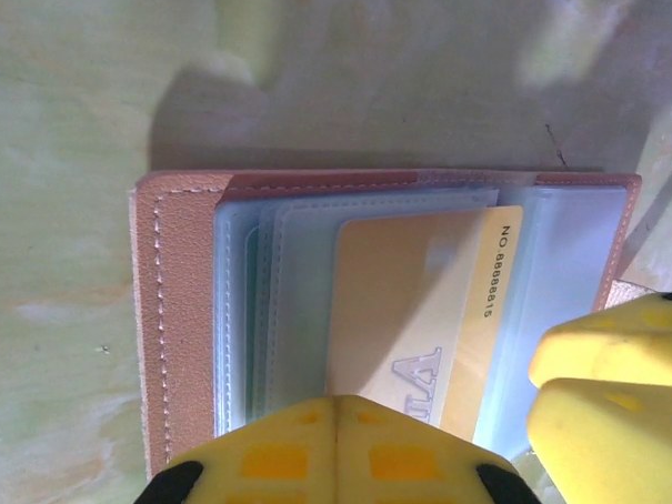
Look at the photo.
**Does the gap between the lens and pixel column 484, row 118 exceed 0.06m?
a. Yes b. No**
a

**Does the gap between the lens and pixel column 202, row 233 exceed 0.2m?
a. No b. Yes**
a

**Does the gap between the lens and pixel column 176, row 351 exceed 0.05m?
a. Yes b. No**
a

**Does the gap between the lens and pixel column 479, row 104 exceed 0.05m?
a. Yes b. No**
a

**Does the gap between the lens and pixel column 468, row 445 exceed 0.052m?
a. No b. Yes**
b

